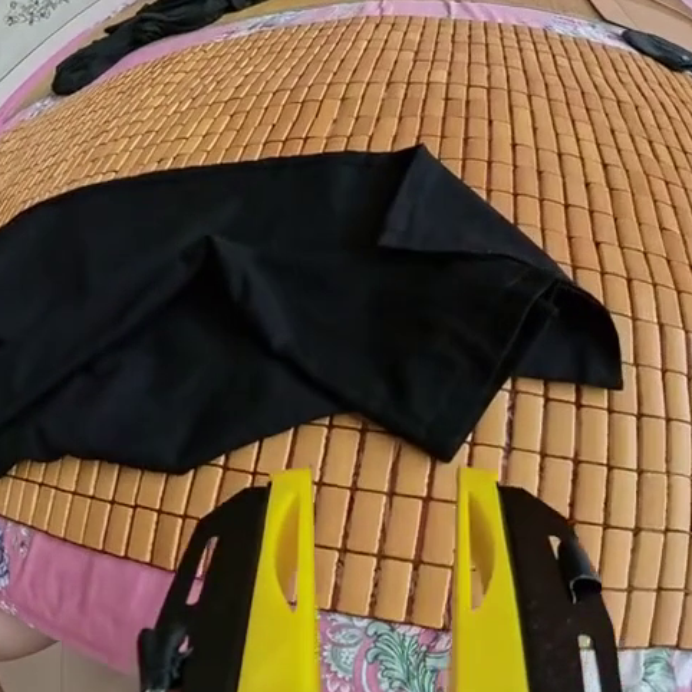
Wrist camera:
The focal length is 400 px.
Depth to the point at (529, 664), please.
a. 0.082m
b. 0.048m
b
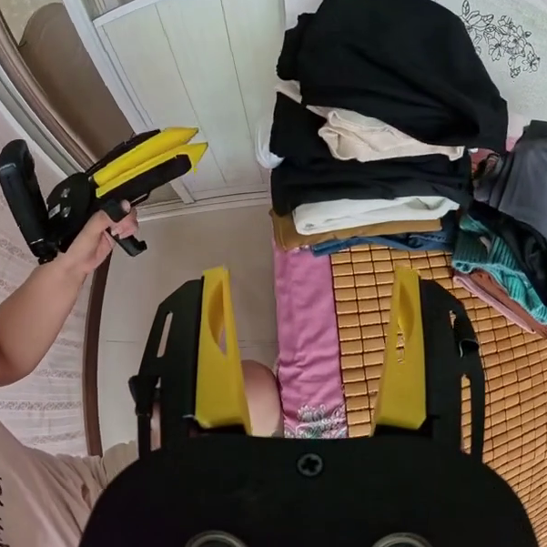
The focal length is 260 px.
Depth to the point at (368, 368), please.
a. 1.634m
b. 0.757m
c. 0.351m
c
